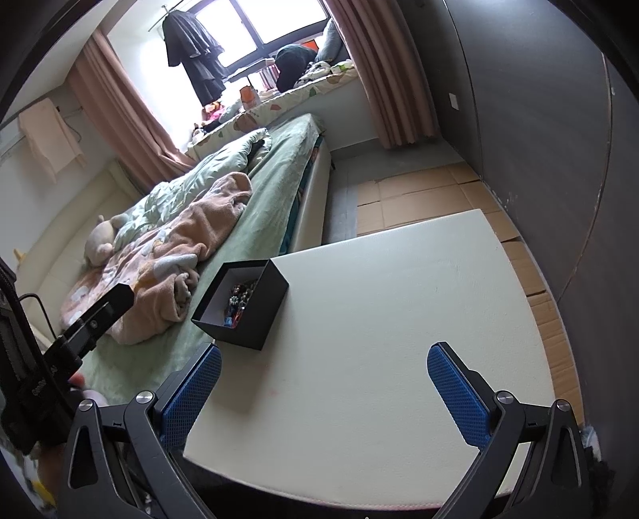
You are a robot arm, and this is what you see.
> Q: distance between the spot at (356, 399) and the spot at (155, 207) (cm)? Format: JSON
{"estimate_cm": 130.8}
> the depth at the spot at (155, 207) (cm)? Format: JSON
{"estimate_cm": 103.5}
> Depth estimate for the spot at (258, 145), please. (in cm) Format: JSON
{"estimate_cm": 94.8}
